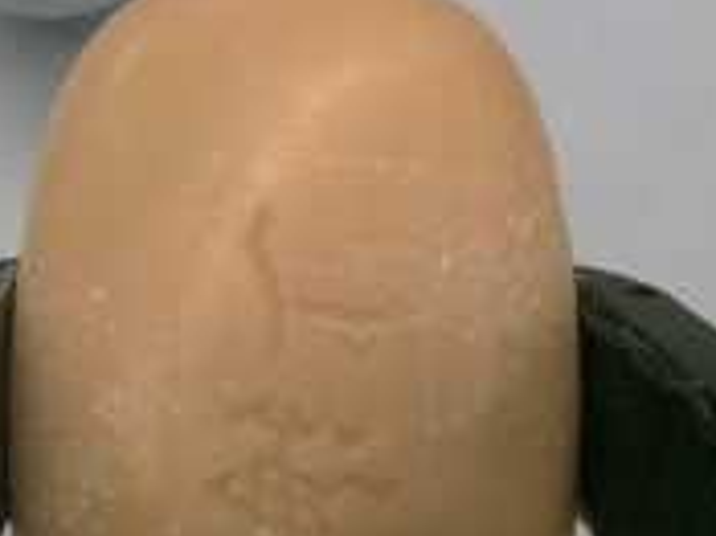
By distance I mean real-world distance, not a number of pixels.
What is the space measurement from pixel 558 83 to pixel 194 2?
148 millimetres

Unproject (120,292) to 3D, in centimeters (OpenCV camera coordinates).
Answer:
(-2.3, 0.2, 8.3)

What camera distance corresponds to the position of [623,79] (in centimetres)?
23.1

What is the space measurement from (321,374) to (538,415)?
24 mm

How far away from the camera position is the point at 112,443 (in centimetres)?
7.9

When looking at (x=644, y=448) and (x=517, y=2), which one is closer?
(x=644, y=448)

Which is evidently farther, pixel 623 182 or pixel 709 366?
pixel 623 182

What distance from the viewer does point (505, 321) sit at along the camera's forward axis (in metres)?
0.089

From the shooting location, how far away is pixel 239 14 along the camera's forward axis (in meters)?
0.094

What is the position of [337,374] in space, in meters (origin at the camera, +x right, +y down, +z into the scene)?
(-0.002, 0.010, 0.081)

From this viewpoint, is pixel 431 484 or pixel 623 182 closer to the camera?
pixel 431 484

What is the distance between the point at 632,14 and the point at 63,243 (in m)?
0.188

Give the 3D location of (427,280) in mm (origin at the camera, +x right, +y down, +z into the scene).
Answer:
(6, 1, 86)

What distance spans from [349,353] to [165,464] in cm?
2.0

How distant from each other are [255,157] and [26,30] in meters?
0.158

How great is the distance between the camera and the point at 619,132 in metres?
0.227

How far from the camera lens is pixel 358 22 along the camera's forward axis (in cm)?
9.5

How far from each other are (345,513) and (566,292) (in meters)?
0.036

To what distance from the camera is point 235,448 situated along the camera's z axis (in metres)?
0.078

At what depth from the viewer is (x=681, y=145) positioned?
0.749ft

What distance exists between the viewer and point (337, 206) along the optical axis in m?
0.085
